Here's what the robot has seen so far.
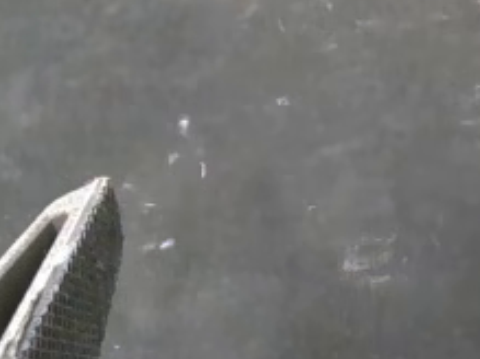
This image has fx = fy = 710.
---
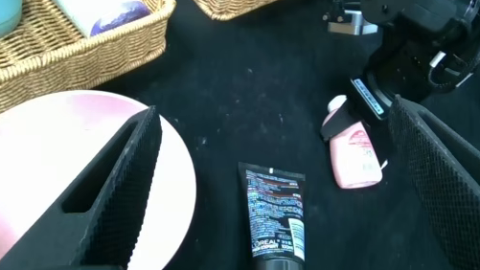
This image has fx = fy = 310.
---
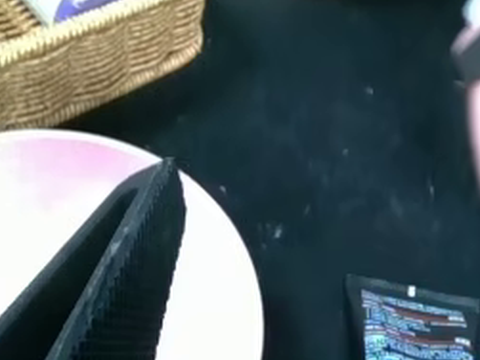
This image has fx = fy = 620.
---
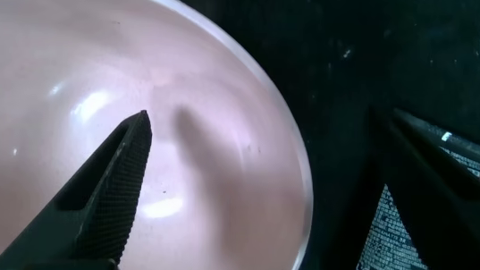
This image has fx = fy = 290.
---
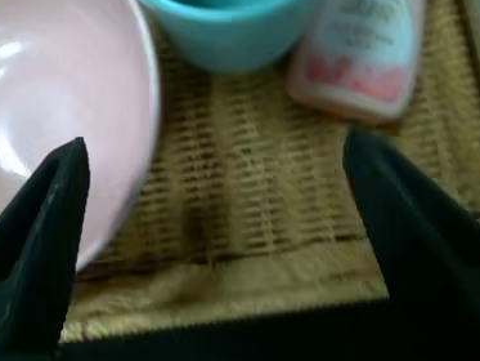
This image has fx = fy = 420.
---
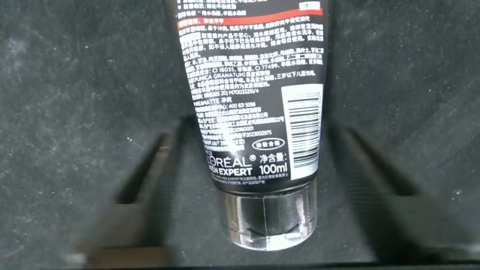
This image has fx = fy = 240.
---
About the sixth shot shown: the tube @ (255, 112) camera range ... 8.7 centimetres.
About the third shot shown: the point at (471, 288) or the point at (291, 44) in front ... The point at (471, 288).
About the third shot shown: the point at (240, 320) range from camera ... 24.1 centimetres.
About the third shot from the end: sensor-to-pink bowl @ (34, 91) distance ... 12.2 centimetres.
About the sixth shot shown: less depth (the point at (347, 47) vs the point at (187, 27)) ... The point at (187, 27).
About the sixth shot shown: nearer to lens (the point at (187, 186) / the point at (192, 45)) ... The point at (192, 45).
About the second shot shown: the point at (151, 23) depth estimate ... 28.8 centimetres.
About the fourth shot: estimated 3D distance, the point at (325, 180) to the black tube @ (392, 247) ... 4.7 centimetres.
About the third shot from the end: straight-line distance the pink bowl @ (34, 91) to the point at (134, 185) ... 6.7 centimetres.
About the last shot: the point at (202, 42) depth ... 9.0 centimetres.
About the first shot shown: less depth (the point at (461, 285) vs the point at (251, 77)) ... The point at (461, 285).
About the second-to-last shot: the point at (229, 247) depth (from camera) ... 21.3 centimetres.
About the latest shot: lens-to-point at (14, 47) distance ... 9.9 centimetres.
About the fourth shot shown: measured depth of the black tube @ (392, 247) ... 15.3 centimetres.
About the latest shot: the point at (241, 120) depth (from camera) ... 8.7 centimetres.
